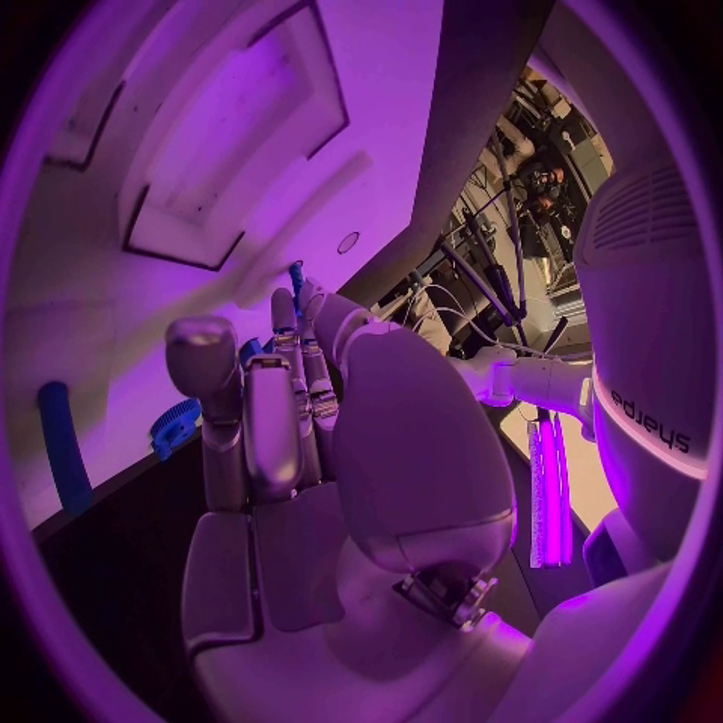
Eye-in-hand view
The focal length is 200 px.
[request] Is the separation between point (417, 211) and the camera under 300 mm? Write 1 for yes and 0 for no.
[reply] 1
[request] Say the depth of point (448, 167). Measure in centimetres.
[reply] 17.1 cm
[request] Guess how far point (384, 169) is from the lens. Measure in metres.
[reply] 0.114 m
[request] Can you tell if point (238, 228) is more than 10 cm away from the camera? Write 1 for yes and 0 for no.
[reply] 0
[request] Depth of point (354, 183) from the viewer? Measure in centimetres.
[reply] 10.7 cm
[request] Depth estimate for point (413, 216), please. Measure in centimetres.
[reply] 23.4 cm
